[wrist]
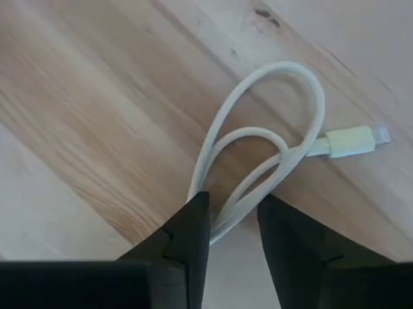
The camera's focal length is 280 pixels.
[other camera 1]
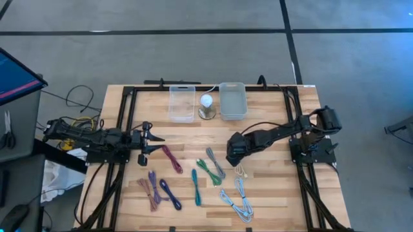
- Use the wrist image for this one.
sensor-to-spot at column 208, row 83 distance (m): 0.103
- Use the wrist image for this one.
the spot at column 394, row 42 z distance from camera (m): 0.096
